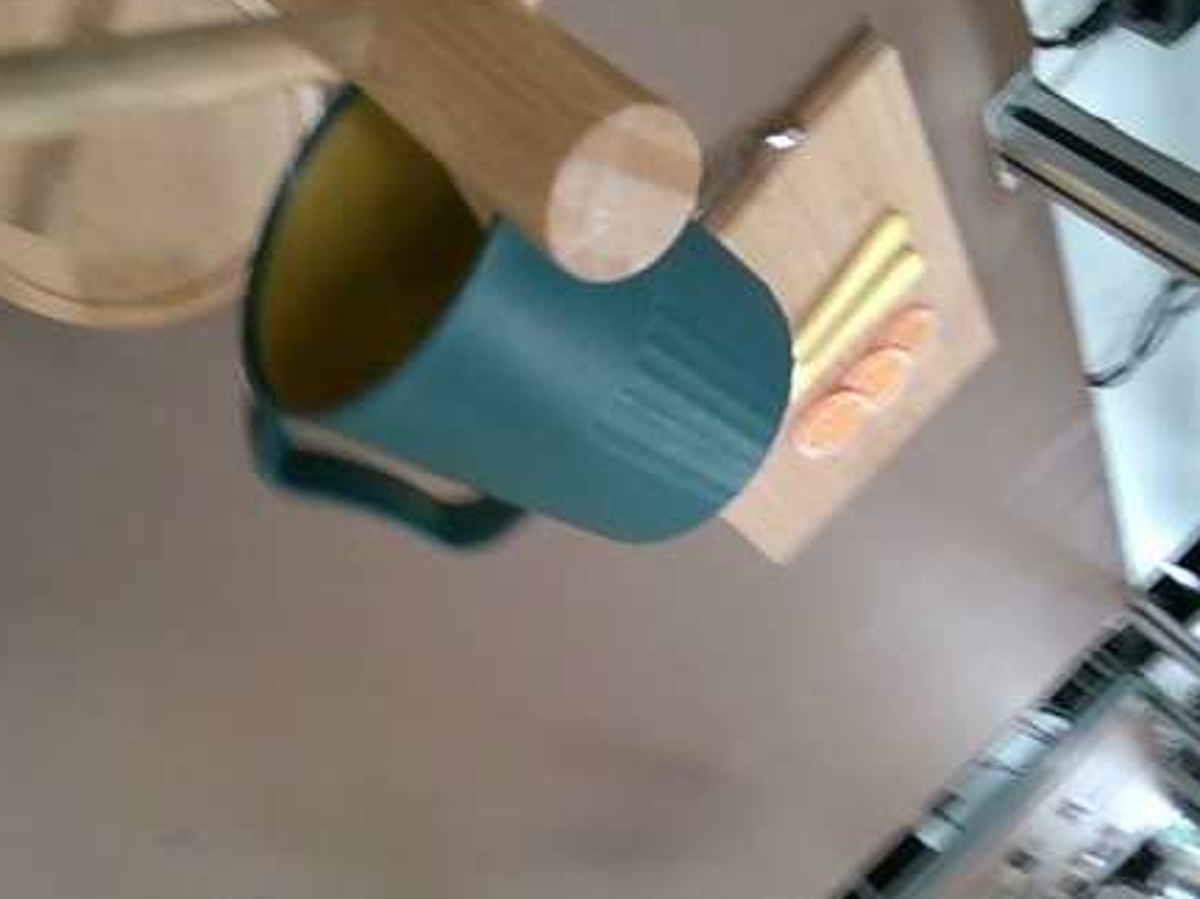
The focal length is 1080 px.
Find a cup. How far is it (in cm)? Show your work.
Location: (577, 410)
Edge pixels: (253, 265), (762, 462)
Span in pixels = √((762 - 253)² + (462 - 265)²) = 546 px
Actual span ≈ 10.1 cm
Depth = focal length · actual span / span in pixels = 1080 · 10.1 / 546 = 20.0 cm
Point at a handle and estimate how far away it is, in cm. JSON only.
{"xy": [304, 471], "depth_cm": 21.8}
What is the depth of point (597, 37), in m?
0.459
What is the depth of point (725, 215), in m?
0.563
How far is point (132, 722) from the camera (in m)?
0.556
